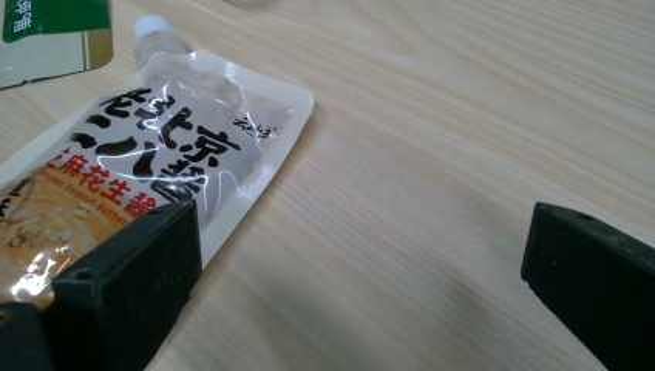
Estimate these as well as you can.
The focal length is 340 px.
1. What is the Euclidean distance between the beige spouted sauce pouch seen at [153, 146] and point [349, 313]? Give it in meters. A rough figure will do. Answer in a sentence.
The estimated distance from point [349, 313] to the beige spouted sauce pouch seen at [153, 146] is 0.09 m.
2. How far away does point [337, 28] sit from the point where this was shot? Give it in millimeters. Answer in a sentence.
The camera is separated from point [337, 28] by 174 mm.
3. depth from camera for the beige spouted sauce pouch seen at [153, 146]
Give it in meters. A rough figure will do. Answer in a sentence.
Looking through the camera, the beige spouted sauce pouch seen at [153, 146] is about 0.12 m away.
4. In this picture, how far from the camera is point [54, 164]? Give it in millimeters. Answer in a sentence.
In camera coordinates, point [54, 164] has a depth of 116 mm.
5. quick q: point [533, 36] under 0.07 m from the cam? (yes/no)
No.
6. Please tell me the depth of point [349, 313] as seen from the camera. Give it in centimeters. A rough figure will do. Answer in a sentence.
The range from the camera to point [349, 313] is 11 cm.
